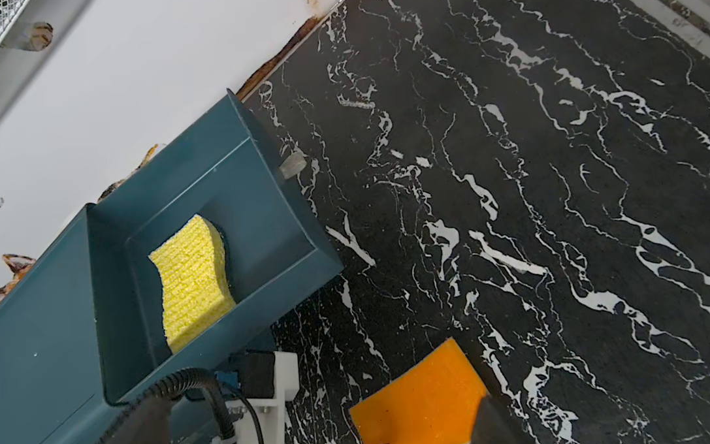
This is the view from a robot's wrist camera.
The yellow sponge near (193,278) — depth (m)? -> 0.388
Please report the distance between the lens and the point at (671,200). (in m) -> 0.367
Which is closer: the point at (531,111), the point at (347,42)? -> point at (531,111)
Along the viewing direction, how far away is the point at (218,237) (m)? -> 0.407
